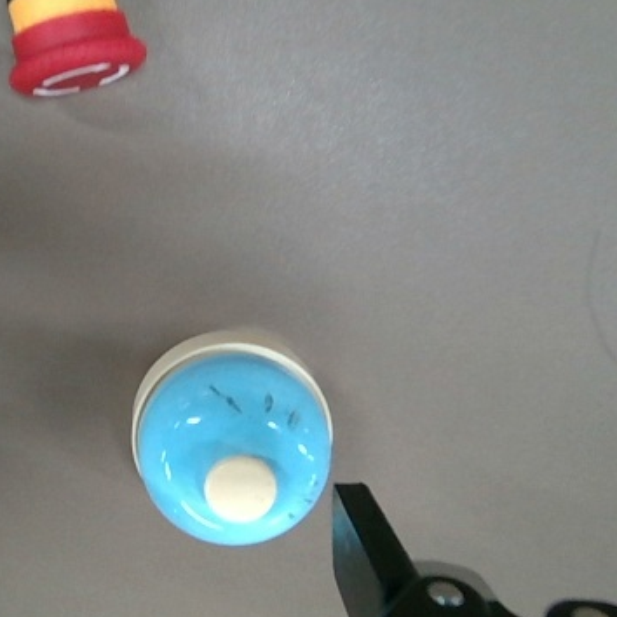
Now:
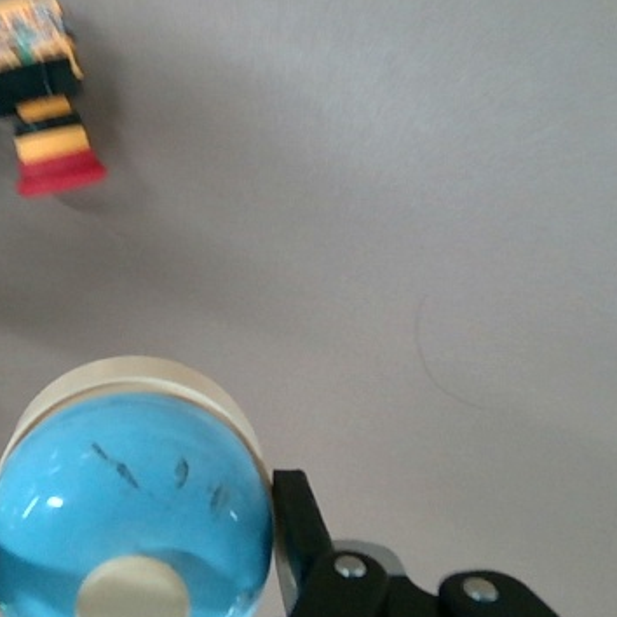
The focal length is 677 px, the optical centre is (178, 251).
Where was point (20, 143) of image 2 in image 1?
[15, 5]
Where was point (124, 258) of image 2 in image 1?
[168, 200]
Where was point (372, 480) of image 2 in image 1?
[529, 514]
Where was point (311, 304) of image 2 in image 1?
[440, 256]
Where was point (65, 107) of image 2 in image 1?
out of view
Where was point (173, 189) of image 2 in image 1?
[239, 91]
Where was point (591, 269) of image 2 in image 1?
out of view
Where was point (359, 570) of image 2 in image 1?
on the gripper
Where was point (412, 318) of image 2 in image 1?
[582, 269]
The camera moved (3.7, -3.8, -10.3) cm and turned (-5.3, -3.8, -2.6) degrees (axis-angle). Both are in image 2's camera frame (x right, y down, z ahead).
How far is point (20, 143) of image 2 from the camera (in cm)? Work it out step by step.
In image 1: (15, 5)
Lens distortion: small
Corrected for the turn = (15, 5) rotated by (5.3, 3.8, 2.6) degrees = (69, -71)
Shift in y = -71 - 143 = -214 px
Pixels from centre = -71 - 251 = -322 px
Depth = (focal length * move down - pixels from centre * move ahead) / shift = (677 * (-3.8) - (-322) * (-10.3)) / (-214) = (-2572.6 - 3316.6) / (-214) = -5889.2 / (-214) = 27.5 cm
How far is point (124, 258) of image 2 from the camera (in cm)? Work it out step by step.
In image 1: (168, 200)
Lens distortion: small
Corrected for the turn = (168, 200) rotated by (5.3, 3.8, 2.6) degrees = (217, 137)
Shift in y = 137 - 258 = -121 px
Pixels from centre = 137 - 251 = -114 px
Depth = (focal length * move down - pixels from centre * move ahead) / shift = (677 * (-3.8) - (-114) * (-10.3)) / (-121) = (-2572.6 - 1174.2) / (-121) = -3746.8 / (-121) = 31.0 cm
